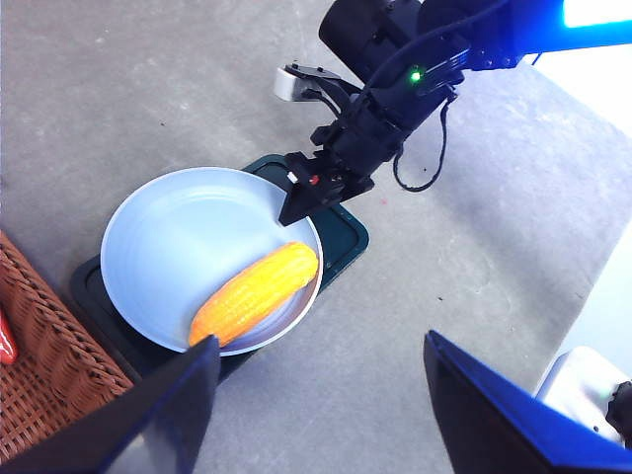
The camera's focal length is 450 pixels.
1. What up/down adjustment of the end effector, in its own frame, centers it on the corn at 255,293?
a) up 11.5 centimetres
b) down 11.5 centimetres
b)
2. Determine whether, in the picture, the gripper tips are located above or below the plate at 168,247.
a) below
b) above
a)
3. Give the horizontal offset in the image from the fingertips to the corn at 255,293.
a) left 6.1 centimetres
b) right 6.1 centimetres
a)
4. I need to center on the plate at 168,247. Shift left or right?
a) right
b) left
b)
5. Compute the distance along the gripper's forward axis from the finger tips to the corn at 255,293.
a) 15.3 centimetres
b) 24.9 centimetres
b)
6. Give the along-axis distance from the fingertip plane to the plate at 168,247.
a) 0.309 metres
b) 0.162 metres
a)
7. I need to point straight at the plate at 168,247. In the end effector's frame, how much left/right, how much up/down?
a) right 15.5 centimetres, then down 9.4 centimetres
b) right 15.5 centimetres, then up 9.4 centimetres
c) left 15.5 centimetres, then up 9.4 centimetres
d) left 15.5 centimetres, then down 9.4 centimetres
d)
